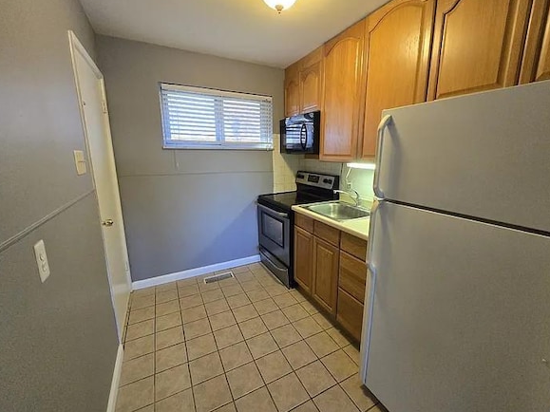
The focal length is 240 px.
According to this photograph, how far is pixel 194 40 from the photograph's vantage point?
2153 mm

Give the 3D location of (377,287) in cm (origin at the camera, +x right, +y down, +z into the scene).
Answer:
(56, 44, 128)

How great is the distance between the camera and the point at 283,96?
9.58 feet

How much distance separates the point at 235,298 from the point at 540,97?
8.16 feet

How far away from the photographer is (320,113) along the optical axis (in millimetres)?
2306

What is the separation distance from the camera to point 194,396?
58.6 inches

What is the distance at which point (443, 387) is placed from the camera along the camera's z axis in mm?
1000

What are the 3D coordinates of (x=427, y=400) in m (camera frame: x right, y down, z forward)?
(0.70, 0.88, 1.07)

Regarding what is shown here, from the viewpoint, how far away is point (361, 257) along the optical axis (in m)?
1.61

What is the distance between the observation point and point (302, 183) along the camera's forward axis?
3063 millimetres

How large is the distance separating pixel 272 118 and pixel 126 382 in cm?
277

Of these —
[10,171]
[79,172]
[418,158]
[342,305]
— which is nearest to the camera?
[10,171]

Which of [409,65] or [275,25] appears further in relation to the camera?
[275,25]

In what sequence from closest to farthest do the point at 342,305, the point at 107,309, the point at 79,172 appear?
the point at 79,172 → the point at 107,309 → the point at 342,305

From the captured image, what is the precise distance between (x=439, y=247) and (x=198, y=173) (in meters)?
2.37

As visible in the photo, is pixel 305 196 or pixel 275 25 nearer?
pixel 275 25

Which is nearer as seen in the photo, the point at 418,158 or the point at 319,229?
the point at 418,158

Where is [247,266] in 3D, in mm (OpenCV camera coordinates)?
(-353, 780, 3113)

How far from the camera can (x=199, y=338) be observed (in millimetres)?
1941

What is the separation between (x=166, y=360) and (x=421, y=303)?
173cm

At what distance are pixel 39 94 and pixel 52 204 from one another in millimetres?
425

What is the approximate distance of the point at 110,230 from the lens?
200 centimetres

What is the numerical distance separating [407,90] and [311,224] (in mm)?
1246
